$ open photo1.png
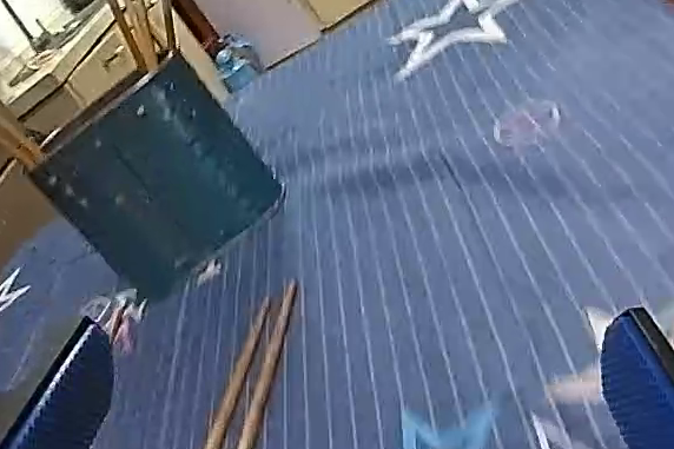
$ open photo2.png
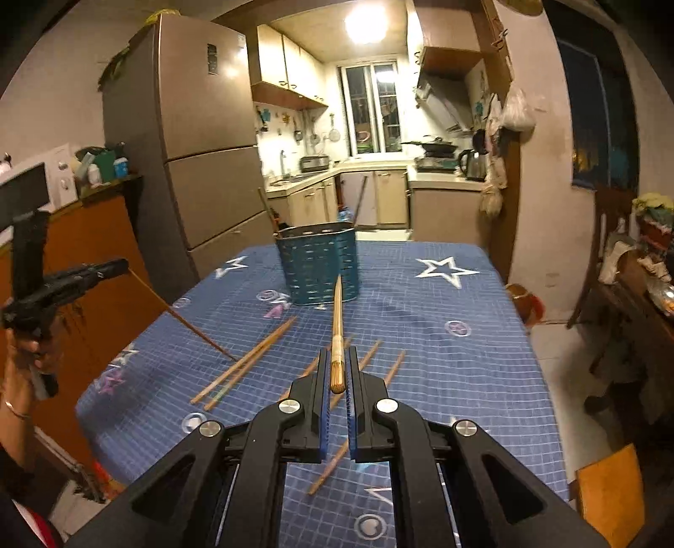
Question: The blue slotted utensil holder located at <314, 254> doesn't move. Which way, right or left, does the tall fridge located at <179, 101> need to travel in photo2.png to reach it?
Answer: right

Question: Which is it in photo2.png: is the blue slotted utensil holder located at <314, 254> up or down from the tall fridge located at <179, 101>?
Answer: down

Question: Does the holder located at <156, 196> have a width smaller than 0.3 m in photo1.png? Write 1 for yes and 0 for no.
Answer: 1

